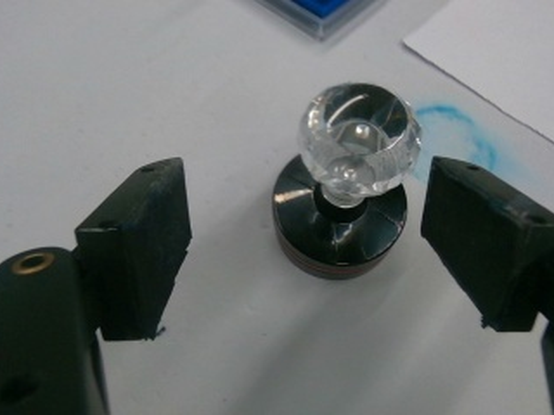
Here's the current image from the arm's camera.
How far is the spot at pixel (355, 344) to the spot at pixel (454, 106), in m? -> 0.131 metres
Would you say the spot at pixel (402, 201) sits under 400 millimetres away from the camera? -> Yes
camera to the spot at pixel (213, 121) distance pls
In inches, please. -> 7.7 inches
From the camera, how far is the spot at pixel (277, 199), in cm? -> 15.4 centimetres
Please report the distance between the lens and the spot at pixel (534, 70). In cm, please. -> 19.9 centimetres
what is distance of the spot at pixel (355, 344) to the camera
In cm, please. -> 14.5 centimetres
